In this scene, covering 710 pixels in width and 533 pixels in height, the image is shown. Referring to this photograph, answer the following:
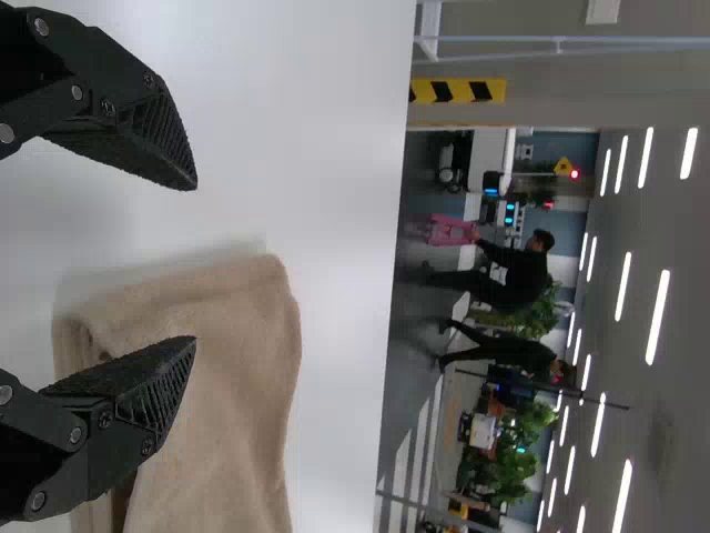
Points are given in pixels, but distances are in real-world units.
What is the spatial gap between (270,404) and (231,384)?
0.048 metres

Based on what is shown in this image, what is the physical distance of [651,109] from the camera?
6.760ft

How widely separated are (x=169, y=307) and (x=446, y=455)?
8584 millimetres

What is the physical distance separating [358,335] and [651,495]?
626.2 cm

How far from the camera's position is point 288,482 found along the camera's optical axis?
0.459 m

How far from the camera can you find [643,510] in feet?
17.170

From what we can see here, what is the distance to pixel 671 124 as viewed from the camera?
91.65 inches

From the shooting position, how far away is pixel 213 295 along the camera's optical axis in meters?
0.283

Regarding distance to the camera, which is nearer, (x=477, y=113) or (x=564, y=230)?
(x=477, y=113)

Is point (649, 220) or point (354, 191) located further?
point (649, 220)

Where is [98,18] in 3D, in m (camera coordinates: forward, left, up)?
(0.207, 0.123, 0.117)

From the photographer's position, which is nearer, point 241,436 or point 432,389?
point 241,436

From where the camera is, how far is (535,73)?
6.510ft

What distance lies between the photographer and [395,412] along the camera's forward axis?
14.205ft

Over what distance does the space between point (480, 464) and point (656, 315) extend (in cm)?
622.7

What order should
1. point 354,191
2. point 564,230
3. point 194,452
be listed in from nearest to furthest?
point 194,452 < point 354,191 < point 564,230

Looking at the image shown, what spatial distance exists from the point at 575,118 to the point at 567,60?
51.2 centimetres

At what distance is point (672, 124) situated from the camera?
232.5cm

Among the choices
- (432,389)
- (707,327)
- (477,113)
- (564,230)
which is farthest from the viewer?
(564,230)

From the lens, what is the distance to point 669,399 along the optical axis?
195.97 inches

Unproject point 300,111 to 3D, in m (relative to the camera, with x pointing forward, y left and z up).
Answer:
(0.383, 0.048, 0.133)

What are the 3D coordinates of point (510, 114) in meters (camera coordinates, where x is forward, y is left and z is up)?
(2.413, -0.871, 0.820)

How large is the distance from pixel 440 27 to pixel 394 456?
3.965 meters
